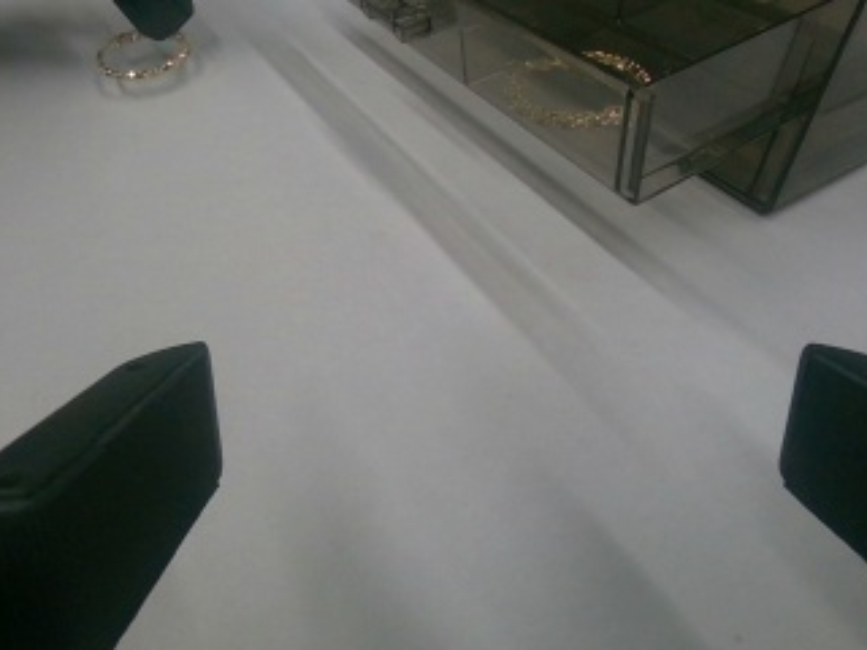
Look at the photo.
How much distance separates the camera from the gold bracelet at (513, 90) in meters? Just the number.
0.172
